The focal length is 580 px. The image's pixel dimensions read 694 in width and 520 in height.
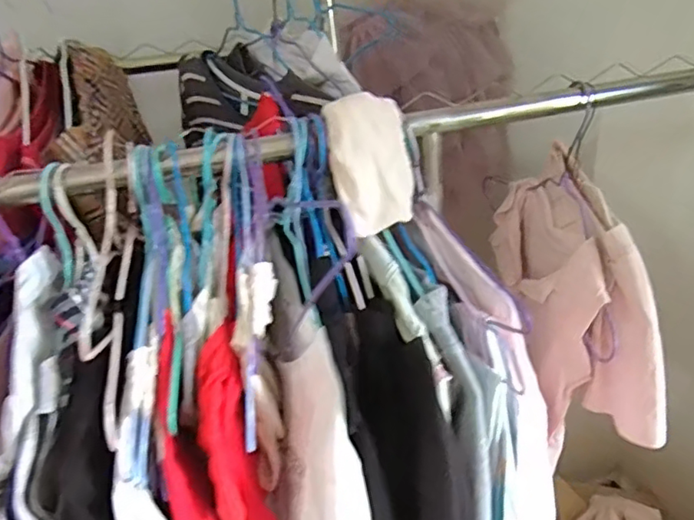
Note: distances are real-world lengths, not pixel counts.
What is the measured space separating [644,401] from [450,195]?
2.024 feet

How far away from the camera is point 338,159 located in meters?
0.560

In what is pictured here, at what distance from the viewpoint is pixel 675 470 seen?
4.487 ft

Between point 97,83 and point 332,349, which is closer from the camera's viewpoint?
point 332,349

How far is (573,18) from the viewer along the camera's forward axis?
985 mm

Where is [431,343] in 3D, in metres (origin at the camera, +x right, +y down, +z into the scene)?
(0.076, 0.075, 0.516)

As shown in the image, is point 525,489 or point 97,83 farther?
point 97,83

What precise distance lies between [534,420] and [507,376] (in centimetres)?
13.9

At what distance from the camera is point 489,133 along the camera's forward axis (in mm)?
1119

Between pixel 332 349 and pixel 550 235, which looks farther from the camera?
pixel 550 235

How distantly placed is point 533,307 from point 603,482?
3.617ft

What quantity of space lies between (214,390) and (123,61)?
0.749 meters

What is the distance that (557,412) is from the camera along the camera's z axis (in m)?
0.709

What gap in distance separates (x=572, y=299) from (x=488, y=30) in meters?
0.678

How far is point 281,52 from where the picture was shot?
876mm

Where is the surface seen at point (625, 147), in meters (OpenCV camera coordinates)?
(0.589, -0.238, 1.192)

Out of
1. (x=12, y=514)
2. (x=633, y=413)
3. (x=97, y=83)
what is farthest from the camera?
(x=97, y=83)

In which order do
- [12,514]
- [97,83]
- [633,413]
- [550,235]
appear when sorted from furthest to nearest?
[97,83] → [550,235] → [633,413] → [12,514]

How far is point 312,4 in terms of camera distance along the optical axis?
2.633 feet

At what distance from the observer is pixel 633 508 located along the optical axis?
3.767 feet

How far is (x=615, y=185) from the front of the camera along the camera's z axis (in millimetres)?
1249

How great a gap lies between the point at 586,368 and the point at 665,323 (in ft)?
2.555

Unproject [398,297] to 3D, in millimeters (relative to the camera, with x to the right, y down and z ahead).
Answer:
(49, 36, 547)
